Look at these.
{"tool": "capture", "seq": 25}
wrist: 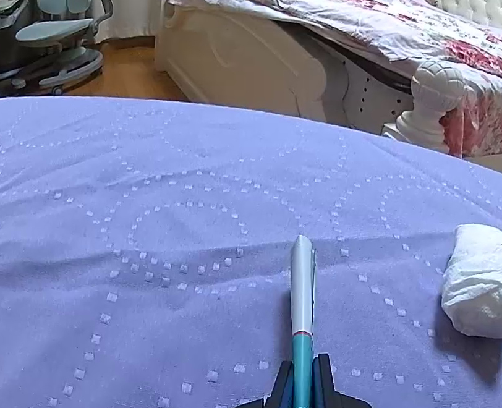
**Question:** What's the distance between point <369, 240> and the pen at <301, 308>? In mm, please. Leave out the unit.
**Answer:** 79

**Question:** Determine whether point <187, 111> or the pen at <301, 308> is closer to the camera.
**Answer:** pen at <301, 308>

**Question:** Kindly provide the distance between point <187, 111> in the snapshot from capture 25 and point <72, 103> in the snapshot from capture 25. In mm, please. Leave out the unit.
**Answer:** 111

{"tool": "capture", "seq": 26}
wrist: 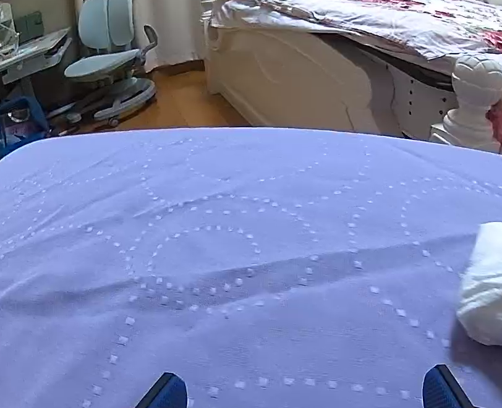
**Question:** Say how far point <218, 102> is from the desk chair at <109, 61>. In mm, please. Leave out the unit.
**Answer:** 692

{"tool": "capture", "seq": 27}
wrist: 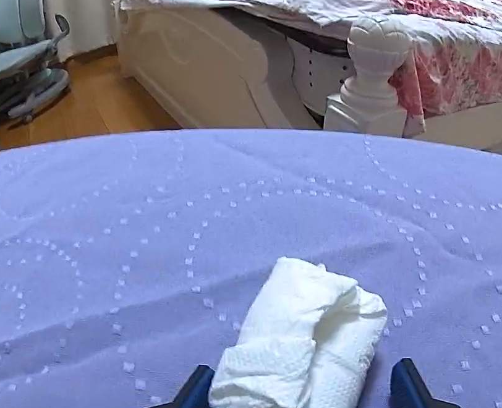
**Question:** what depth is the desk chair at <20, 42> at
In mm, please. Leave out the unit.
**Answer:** 1837

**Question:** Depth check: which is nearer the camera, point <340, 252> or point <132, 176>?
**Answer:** point <340, 252>

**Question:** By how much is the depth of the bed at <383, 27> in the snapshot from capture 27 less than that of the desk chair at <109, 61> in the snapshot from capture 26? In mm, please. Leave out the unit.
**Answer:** 1487

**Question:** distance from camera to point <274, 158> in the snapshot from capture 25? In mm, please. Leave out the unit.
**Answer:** 246

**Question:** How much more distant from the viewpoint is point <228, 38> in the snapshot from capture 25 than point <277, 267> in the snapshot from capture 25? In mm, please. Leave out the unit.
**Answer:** 1148

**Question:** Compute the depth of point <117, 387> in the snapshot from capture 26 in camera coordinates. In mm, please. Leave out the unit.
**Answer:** 134

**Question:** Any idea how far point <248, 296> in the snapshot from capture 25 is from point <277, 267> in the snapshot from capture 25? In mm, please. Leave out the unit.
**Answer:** 22

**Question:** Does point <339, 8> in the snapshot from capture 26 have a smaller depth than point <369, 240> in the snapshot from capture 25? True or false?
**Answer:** false

